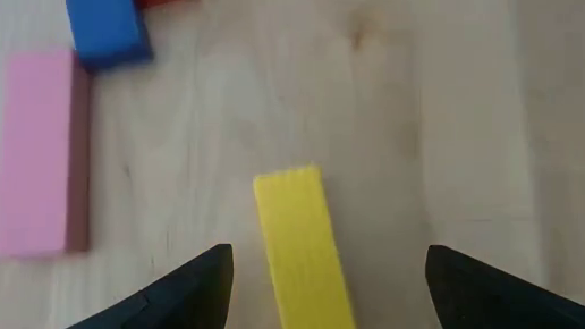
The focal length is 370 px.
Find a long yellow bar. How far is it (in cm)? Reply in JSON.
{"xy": [306, 273], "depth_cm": 12.6}
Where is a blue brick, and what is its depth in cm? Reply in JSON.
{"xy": [107, 27], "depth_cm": 13.6}
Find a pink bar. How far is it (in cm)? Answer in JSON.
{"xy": [36, 154], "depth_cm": 12.7}
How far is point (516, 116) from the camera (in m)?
0.16
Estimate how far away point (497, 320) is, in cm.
7.4
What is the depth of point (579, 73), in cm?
16.3
